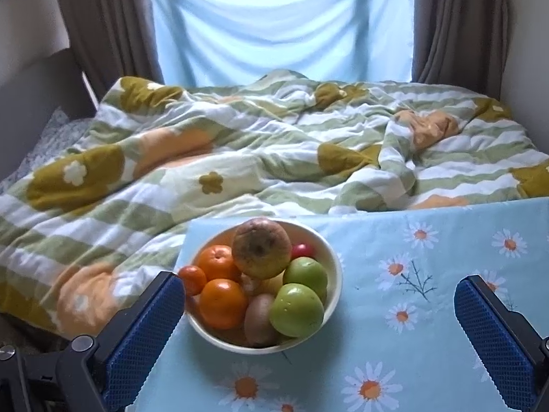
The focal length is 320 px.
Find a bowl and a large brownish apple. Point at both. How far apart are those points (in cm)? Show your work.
Bowl: pixel (331, 253), depth ≈ 40.0 cm
Large brownish apple: pixel (262, 247), depth ≈ 35.6 cm
Difference across the image ≈ 8.2 cm
Depth difference = 40.0 - 35.6 = 4.4 cm
Distance = √(difference across the image² + depth difference²) = √(8.2² + 4.4²) = 9.3 cm
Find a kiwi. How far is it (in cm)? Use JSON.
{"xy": [258, 327], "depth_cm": 30.9}
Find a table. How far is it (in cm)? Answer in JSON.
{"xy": [428, 366], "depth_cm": 30.5}
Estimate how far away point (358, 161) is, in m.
0.87
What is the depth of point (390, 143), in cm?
89.2
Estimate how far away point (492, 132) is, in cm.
101.1
